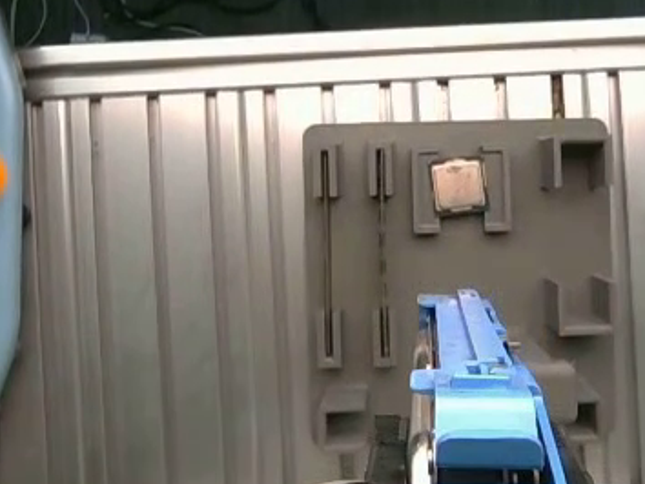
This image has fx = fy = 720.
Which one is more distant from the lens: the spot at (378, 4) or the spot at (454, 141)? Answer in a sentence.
The spot at (378, 4) lies farther out.
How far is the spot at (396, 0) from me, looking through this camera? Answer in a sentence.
That's 1289mm.
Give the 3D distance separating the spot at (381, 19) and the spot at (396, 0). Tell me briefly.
Roughly 43mm in a straight line.
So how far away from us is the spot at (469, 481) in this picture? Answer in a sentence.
It's 115mm away.
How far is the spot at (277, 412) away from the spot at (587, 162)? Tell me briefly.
271mm or so.
